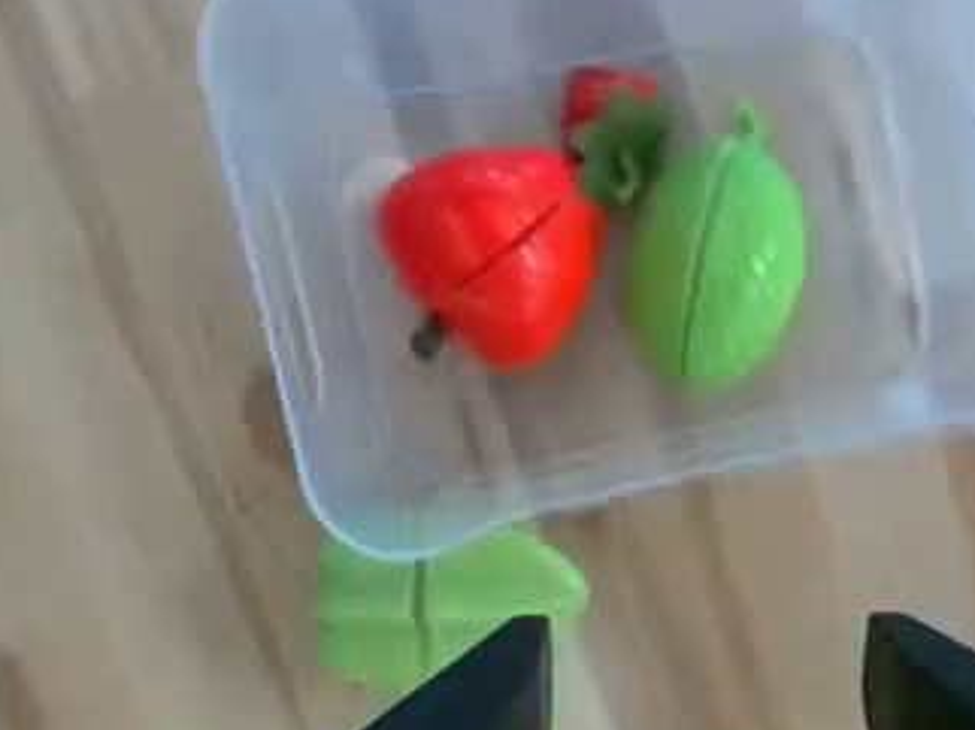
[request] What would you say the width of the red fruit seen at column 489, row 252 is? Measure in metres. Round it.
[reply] 0.06
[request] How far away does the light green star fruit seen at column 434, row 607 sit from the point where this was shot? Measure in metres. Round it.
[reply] 0.28
